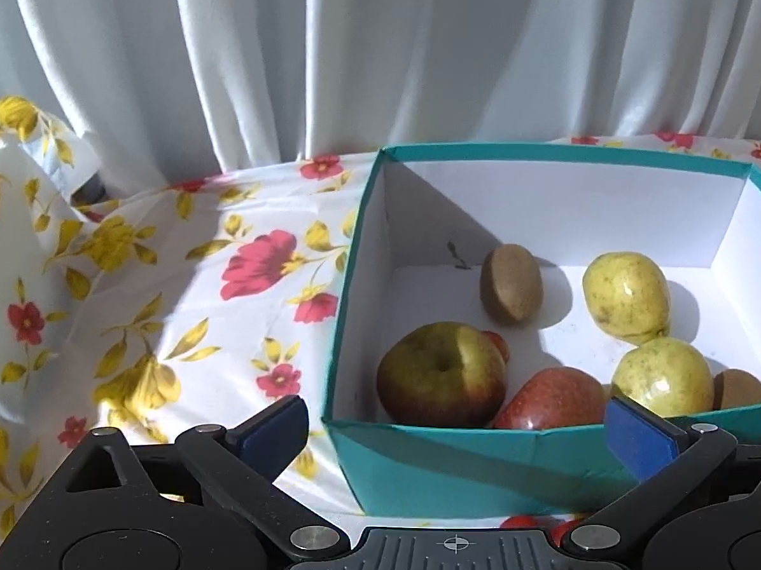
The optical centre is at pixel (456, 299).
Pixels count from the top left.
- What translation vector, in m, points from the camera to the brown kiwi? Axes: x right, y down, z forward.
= [0.039, -0.002, 0.316]
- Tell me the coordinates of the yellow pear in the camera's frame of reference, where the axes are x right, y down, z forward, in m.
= [0.109, 0.009, 0.286]
